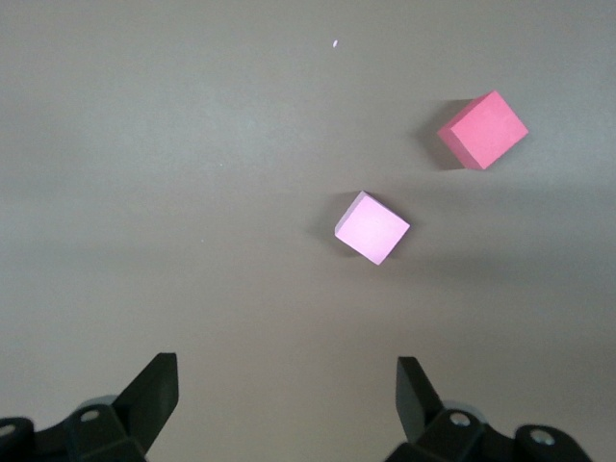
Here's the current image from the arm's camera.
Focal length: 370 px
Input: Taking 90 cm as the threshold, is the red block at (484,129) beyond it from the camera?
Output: no
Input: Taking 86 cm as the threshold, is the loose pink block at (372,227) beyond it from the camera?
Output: no
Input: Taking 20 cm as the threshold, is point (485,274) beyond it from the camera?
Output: yes
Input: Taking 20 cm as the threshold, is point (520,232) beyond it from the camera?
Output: yes
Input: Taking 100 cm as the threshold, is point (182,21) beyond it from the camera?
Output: no
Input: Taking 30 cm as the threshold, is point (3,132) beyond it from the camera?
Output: yes
